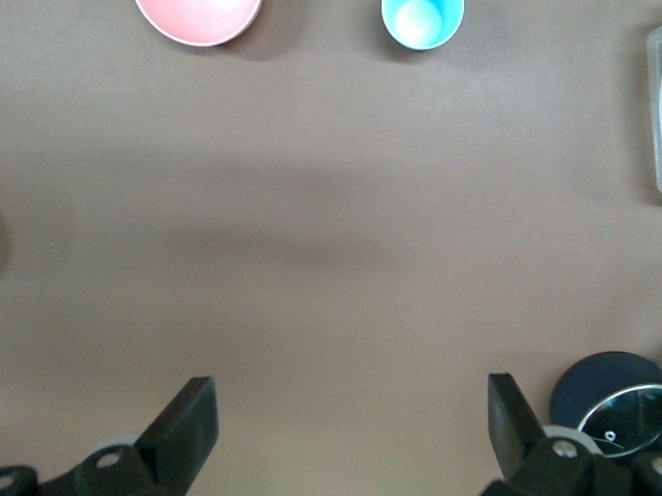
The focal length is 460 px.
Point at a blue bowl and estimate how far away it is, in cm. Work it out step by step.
Pixel: (422, 0)
Edge pixels: (382, 6), (463, 6)
Apparent size = 463 - 382 = 81 px
Real size ≈ 8.1 cm
Depth = focal length × real size / apparent size = 460 × 8.1 / 81 = 46.0 cm
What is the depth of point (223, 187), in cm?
54.9
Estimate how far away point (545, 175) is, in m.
0.534
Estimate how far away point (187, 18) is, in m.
0.494
